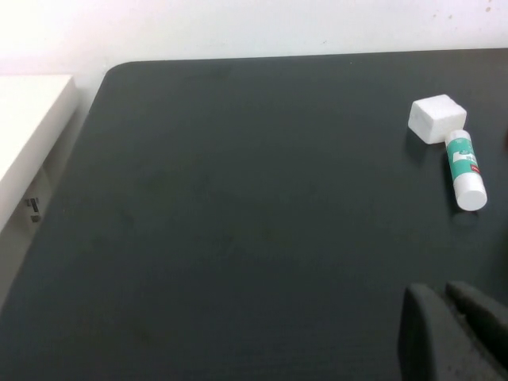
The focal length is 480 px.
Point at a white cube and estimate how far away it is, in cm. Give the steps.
Position in the image: (436, 117)
Endpoints: (418, 100), (450, 132)
Size in the image = √((450 − 418)² + (132 − 100)²) = 45 px
Actual size ≈ 4.1 cm
Depth = focal length × actual size ÷ size in the image = 480 × 4.1 ÷ 45 = 43.7 cm
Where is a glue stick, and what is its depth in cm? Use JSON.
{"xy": [465, 169], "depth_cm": 37.4}
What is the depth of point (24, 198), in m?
0.515
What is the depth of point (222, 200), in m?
0.378
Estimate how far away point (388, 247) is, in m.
0.332
